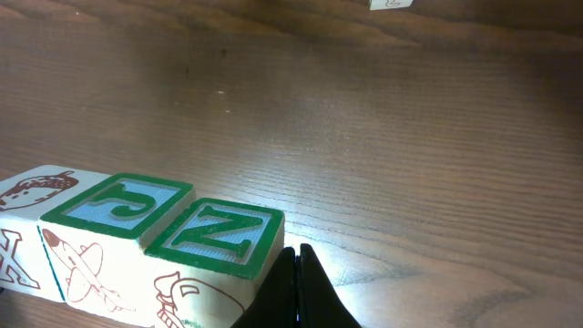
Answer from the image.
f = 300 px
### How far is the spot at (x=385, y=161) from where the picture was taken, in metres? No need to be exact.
About 0.24m.

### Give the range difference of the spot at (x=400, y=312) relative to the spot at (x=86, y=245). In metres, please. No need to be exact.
About 0.16m.

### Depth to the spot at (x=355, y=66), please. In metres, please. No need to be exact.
About 0.24m.

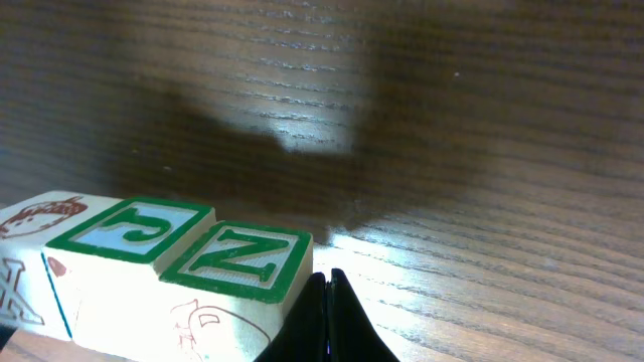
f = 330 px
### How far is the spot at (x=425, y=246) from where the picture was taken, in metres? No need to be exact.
About 0.11m.

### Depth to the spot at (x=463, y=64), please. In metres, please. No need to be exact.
About 0.09m.

